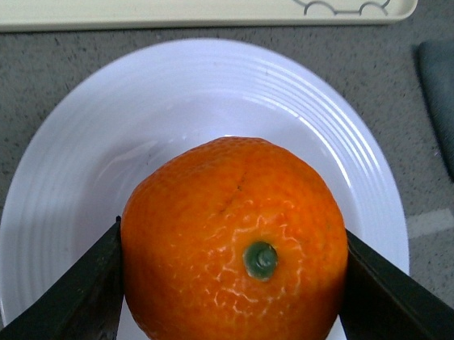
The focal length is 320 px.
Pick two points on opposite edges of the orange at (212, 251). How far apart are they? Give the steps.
Real size: about 5.9 cm
Endpoints: (123, 251), (347, 251)
Size in the image = 347 - 123 = 224 px
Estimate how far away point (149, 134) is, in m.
0.169
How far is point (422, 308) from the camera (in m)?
0.067
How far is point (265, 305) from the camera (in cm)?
7.3
